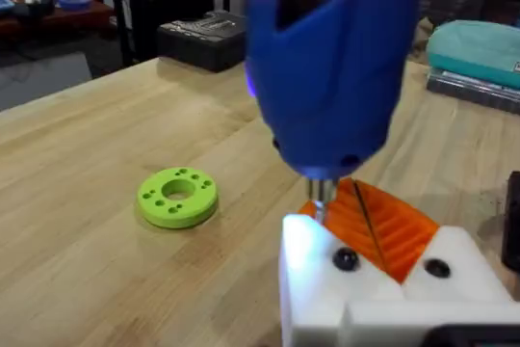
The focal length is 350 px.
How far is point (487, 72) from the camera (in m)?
0.701
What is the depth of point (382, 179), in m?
0.482
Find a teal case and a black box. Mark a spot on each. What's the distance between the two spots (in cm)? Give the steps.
Teal case: at (505, 54), depth ≈ 68.9 cm
Black box: at (203, 42), depth ≈ 70.0 cm
Offset across the image ≈ 59.5 cm
Depth offset = 70.0 - 68.9 = 1.1 cm
Distance = √(offset across the image² + depth offset²) = √(59.5² + 1.1²) = 59.5 cm
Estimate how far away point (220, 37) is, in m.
0.717
